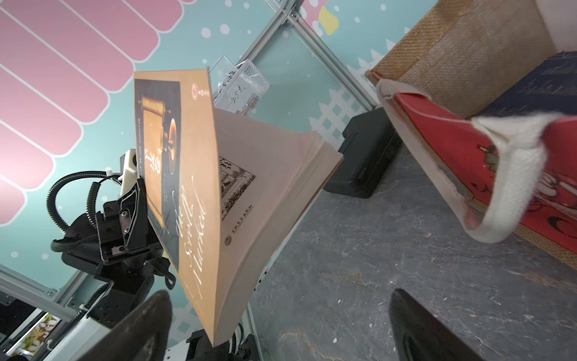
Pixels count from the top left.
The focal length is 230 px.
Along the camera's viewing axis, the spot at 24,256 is 587 millimeters out.
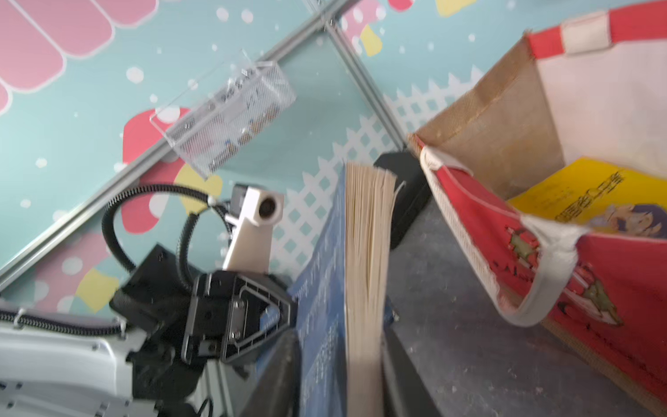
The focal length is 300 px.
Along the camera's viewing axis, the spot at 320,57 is 784 millimeters out.
